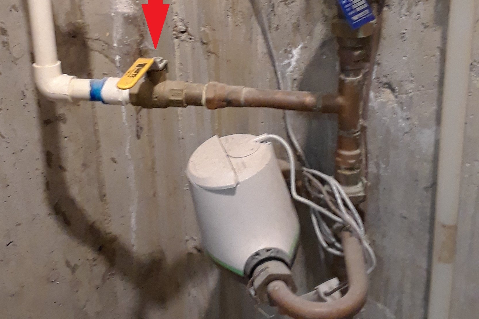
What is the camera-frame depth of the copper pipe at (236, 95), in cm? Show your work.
Opposite edges: (129, 92), (341, 104)
Actual span across the line of sight: about 25.0 cm
Span in pixels = sqrt((341 - 129)^2 + (104 - 92)^2) = 212 px
Focal length: about 650 px
Depth = focal length * actual span / span in pixels = 650 * 25.0 / 212 = 76.7 cm
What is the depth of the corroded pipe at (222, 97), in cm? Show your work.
Opposite edges: (129, 92), (340, 97)
Actual span across the line of sight: about 24.9 cm
Span in pixels = sqrt((340 - 129)^2 + (97 - 92)^2) = 211 px
Depth = focal length * actual span / span in pixels = 650 * 24.9 / 211 = 76.7 cm
